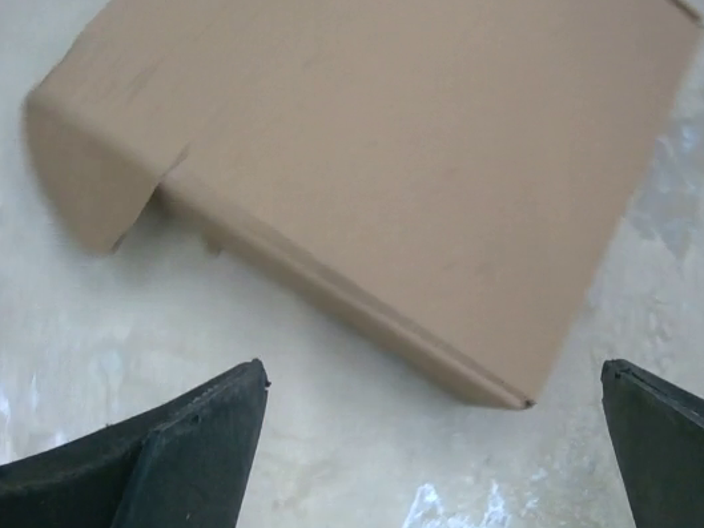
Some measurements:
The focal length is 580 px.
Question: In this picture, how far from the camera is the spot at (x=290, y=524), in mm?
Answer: Somewhere near 279 millimetres.

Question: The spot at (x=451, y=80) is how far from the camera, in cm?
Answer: I'd say 27.1 centimetres.

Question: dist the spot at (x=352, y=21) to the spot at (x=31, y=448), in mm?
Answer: That's roughly 233 millimetres.

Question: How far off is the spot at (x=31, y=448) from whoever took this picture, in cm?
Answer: Roughly 26.8 centimetres.

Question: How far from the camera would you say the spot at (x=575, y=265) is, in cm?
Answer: Maybe 26.4 centimetres.

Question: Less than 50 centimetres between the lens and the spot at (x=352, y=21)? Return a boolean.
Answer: True

